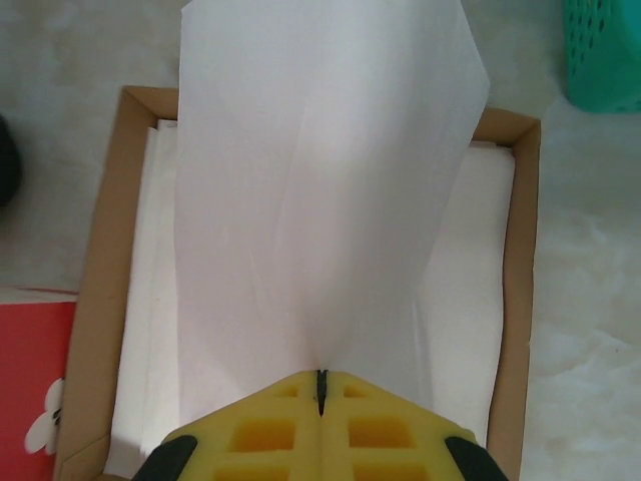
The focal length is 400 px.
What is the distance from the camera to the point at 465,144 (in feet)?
0.677

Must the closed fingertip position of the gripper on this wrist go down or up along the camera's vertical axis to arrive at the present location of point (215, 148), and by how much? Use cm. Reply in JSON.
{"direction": "up", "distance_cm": 8.0}

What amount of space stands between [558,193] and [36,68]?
0.350 metres

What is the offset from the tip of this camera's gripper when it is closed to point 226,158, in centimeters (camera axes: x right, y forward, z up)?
(-4.5, 9.1, 7.6)

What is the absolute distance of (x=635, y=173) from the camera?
0.229 metres

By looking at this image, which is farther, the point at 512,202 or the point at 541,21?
the point at 541,21

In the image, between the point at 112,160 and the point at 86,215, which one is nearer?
the point at 112,160

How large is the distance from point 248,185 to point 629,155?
22.3 centimetres

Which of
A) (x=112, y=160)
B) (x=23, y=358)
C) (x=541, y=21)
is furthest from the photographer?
(x=541, y=21)

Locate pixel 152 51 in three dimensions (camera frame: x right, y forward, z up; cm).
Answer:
(-11.3, 26.2, 13.0)

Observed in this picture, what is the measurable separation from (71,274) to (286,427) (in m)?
0.239

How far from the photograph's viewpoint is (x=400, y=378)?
0.197 m

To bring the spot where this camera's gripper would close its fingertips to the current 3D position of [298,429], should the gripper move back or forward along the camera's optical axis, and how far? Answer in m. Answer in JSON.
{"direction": "back", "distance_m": 0.027}

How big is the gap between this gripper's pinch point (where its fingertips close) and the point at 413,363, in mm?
119

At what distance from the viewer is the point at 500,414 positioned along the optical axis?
0.191 meters

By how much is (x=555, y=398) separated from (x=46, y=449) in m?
0.263

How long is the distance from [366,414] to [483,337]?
0.151m

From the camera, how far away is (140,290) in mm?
224

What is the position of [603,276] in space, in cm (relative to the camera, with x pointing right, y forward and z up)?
(16.3, 22.5, -1.8)

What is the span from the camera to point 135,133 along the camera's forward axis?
211 mm

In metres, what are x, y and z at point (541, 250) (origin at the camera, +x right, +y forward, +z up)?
(0.130, 0.230, -0.003)

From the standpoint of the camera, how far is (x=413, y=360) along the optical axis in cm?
20.0

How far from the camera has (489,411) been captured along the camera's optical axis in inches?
7.83

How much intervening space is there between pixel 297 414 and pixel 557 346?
20.9 centimetres

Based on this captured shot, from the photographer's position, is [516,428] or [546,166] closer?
[516,428]

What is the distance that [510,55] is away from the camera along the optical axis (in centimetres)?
24.2

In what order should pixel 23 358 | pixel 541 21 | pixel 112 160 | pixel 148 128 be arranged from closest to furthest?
pixel 23 358 → pixel 112 160 → pixel 148 128 → pixel 541 21
